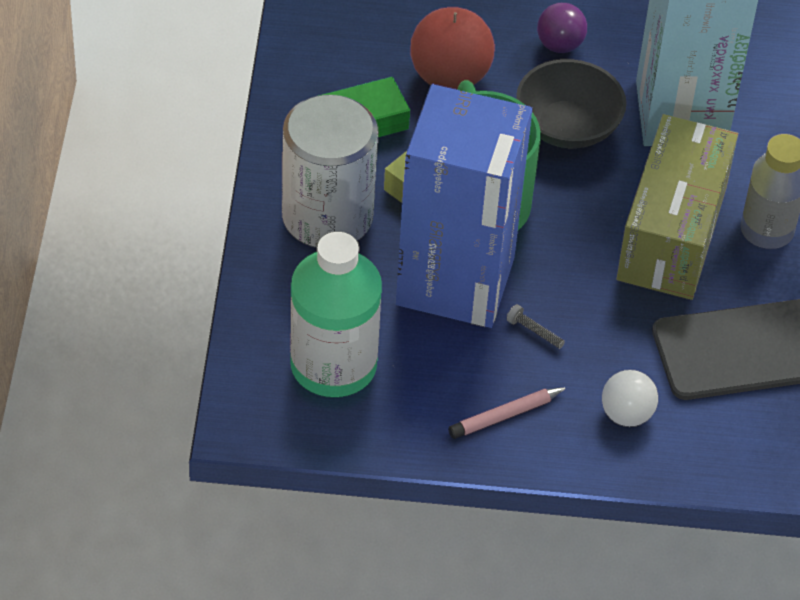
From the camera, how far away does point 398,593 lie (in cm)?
262.1

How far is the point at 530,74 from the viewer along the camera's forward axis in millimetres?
2198

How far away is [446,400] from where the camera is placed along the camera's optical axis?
2.025 meters

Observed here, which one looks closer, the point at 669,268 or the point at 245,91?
the point at 669,268

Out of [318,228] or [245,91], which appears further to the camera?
[245,91]

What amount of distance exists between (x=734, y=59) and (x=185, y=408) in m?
0.862

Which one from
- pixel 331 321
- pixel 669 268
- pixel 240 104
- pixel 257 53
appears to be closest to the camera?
pixel 331 321

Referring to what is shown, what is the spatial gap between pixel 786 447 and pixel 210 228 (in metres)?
1.043

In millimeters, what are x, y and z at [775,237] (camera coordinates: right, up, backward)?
(304, 51, -2122)

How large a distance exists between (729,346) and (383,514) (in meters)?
0.702

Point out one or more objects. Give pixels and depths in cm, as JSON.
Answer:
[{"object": "ball", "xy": [629, 398], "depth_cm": 198.6}, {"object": "bottle", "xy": [774, 194], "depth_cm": 208.1}]

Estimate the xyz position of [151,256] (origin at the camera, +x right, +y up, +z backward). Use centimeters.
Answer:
(-27.2, 4.8, -287.4)

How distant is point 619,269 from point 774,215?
0.433 feet

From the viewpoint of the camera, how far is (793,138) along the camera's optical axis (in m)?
2.076

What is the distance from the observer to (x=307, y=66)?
2236mm

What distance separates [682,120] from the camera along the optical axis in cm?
212.3

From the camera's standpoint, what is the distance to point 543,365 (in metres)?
2.050

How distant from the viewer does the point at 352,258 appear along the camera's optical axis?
192.7 cm
